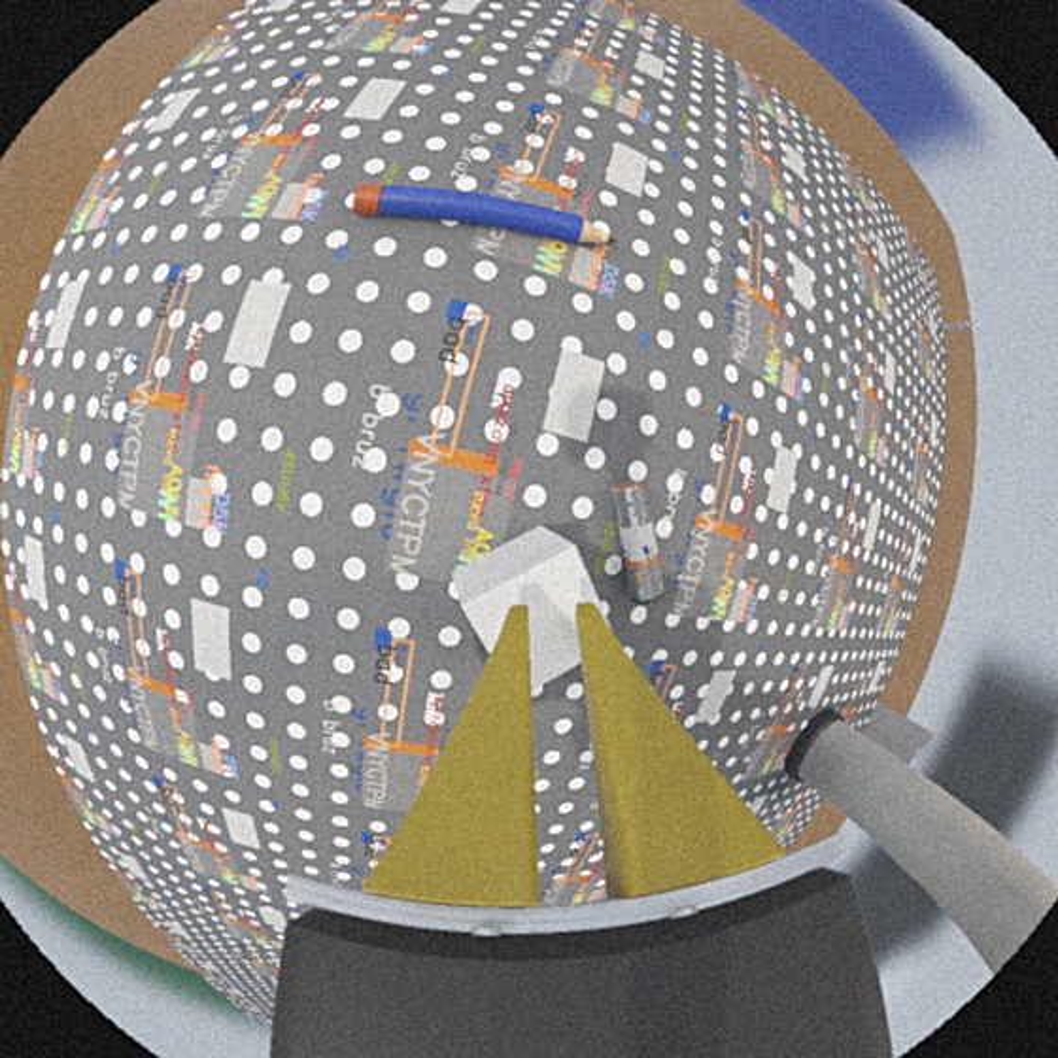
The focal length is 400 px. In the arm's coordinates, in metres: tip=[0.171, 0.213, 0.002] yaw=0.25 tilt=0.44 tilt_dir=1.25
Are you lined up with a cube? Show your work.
Cube: pixel (535, 582)
Spot straight below the gripper: (533, 589)
Gap right in the image ≈ 0.000 m
Gap up in the image ≈ 0.002 m
Image right, in the arm's axes = (cos(yaw), sin(yaw)) = (cos(0.25), sin(0.25)) = (0.969, 0.247)
Image up, in the arm's axes = (-sin(yaw), cos(yaw)) = (-0.247, 0.969)
Move = gap right × image right + gap up × image up = 0.000 × (0.969, 0.247) + 0.002 × (-0.247, 0.969) = (0.000, 0.002) m
Goal = tip + move = (0.171, 0.213) + (0.000, 0.002) = (0.171, 0.215) m
Distance to move = √(0.000² + 0.002²) = 0.002 m
Lined up (within 0.02 m)? 0.002 < 0.02, so yes
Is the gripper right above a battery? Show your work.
Battery: pixel (637, 541)
Spot straight below the gripper: (533, 589)
Gap right in the image ≈ 0.064 m
Gap up in the image ≈ 0.006 m
Image right, in the arm's axes = (cos(yaw), sin(yaw)) = (cos(0.25), sin(0.25)) = (0.969, 0.247)
Image up, in the arm's axes = (-sin(yaw), cos(yaw)) = (-0.247, 0.969)
Move = gap right × image right + gap up × image up = 0.064 × (0.969, 0.247) + 0.006 × (-0.247, 0.969) = (0.061, 0.022) m
Goal = tip + move = (0.171, 0.213) + (0.061, 0.022) = (0.232, 0.235) m
Distance to move = √(0.061² + 0.022²) = 0.065 m
Lined up (within 0.02 m)? 0.065 ≥ 0.02, so no
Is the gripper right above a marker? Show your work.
Marker: pixel (475, 210)
Spot straight below the gripper: (533, 589)
Gap right in the image ≈ -0.015 m
Gap up in the image ≈ 0.175 m
Image right, in the arm's axes = (cos(yaw), sin(yaw)) = (cos(0.25), sin(0.25)) = (0.969, 0.247)
Image up, in the arm's axes = (-sin(yaw), cos(yaw)) = (-0.247, 0.969)
Move = gap right × image right + gap up × image up = -0.015 × (0.969, 0.247) + 0.175 × (-0.247, 0.969) = (-0.058, 0.166) m
Goal = tip + move = (0.171, 0.213) + (-0.058, 0.166) = (0.113, 0.379) m
Distance to move = √((-0.058)² + 0.166²) = 0.176 m
Lined up (within 0.02 m)? 0.176 ≥ 0.02, so no
